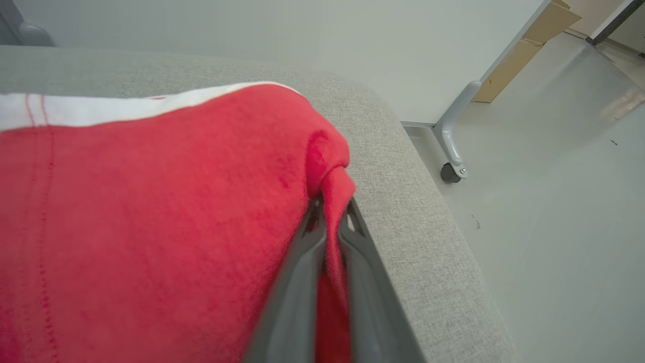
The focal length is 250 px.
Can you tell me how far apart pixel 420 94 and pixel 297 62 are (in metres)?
0.381

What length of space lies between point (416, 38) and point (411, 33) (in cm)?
1.9

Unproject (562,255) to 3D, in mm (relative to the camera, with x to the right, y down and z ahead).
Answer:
(653, 204, 661)

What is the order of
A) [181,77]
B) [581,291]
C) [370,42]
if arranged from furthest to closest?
1. [581,291]
2. [370,42]
3. [181,77]

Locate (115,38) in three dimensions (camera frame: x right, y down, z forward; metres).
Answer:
(-0.366, -0.252, 0.421)

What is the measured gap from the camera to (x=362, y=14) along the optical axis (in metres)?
0.495

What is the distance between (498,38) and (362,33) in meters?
0.372

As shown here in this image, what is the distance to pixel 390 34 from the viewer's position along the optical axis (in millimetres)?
545

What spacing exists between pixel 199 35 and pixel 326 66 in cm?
26.4

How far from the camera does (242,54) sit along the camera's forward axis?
1.641 ft

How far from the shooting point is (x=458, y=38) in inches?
23.30

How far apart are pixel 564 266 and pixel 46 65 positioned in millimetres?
1020

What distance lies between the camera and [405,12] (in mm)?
512

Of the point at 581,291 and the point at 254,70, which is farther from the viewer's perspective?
the point at 581,291

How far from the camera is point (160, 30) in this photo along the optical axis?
431 millimetres

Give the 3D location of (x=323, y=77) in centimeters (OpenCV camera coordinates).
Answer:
(0.0, -12.0, 28.9)

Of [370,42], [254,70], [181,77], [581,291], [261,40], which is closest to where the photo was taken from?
[181,77]

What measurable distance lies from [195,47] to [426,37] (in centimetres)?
49.7

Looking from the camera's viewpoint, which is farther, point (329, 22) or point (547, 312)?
point (547, 312)

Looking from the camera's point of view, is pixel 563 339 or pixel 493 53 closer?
pixel 563 339

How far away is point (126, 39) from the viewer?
0.428m

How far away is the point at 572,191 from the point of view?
83.3cm

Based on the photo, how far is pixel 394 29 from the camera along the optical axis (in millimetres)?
537
